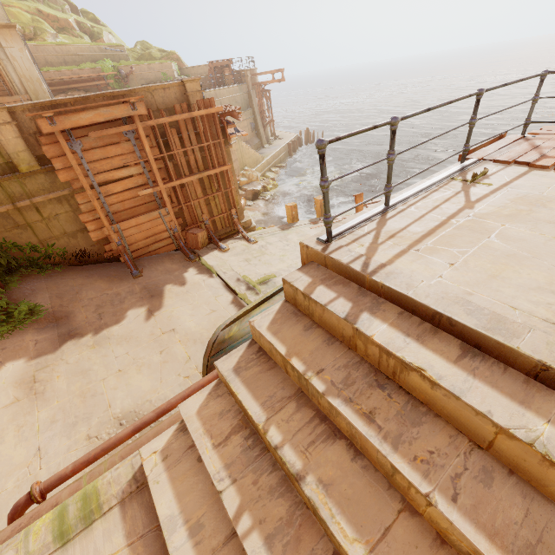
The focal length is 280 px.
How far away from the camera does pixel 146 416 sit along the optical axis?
399cm

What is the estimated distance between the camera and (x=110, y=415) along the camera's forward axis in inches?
202

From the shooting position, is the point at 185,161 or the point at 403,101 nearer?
the point at 185,161

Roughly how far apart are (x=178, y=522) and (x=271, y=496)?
2.62ft

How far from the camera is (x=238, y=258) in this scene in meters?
9.91

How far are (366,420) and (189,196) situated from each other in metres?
9.83

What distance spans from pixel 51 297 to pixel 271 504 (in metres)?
8.43

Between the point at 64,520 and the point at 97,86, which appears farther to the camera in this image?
the point at 97,86

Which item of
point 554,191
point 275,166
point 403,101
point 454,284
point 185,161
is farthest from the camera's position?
point 403,101

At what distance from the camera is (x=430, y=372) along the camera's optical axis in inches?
70.8

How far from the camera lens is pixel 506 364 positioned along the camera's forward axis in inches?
69.8

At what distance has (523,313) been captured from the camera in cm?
189

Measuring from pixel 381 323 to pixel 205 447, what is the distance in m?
1.81

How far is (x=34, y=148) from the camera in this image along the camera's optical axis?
7.48m

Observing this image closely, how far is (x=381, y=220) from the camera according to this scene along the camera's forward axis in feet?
10.6

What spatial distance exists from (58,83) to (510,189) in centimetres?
2754

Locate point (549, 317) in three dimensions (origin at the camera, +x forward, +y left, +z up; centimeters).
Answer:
(183, -180, -27)

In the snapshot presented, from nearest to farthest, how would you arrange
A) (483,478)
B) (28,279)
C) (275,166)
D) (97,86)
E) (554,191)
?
(483,478), (554,191), (28,279), (97,86), (275,166)

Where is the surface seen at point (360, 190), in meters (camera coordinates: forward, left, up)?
(22.83, -6.81, 7.17)

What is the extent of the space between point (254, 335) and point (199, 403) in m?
0.84

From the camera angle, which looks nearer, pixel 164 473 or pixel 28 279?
pixel 164 473

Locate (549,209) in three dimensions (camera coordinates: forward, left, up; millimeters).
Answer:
(2947, -2887, 723)

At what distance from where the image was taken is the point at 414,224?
121 inches
